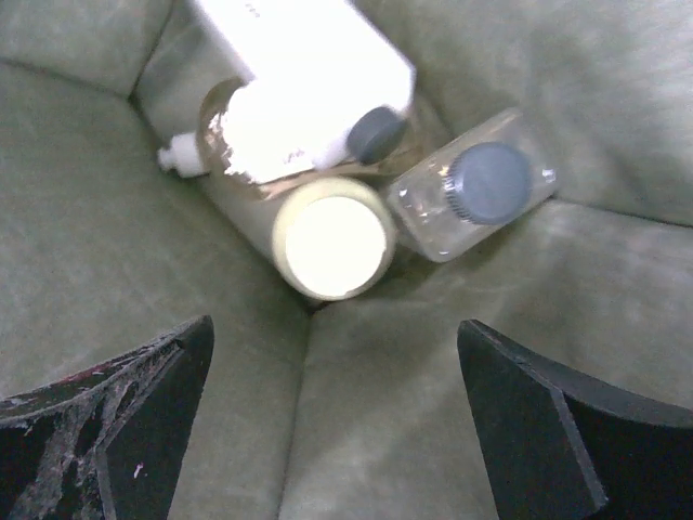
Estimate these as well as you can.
Q1. Which is further into the scene, the white bottle at [313, 55] or the spot at pixel [252, 183]?
A1. The spot at pixel [252, 183]

Q2. Guess how far the canvas bag at [108, 218] is from the lens.
A2. 22.9 cm

Q3. Which is farther out, the green bottle at [326, 238] or the spot at pixel [69, 476]?
A3. The green bottle at [326, 238]

